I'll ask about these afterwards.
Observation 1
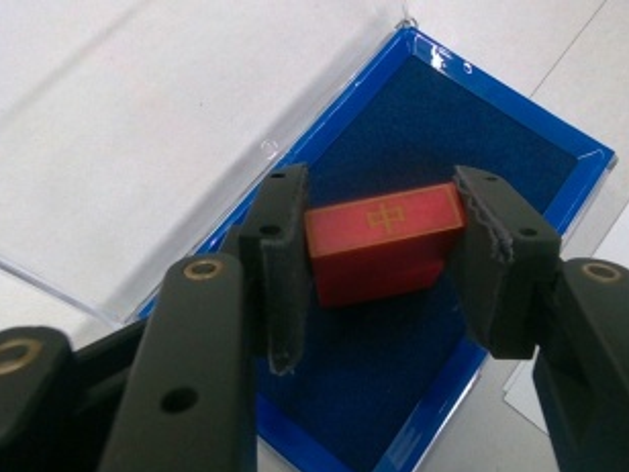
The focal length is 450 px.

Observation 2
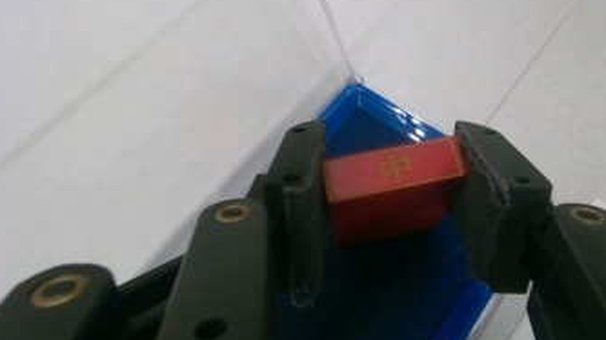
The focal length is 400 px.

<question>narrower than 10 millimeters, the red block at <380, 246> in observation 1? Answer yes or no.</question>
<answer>No.</answer>
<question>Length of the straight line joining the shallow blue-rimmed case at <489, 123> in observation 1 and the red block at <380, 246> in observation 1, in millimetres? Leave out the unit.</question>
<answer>73</answer>
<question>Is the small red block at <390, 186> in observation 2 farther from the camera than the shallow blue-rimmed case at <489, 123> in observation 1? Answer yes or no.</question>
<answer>No.</answer>
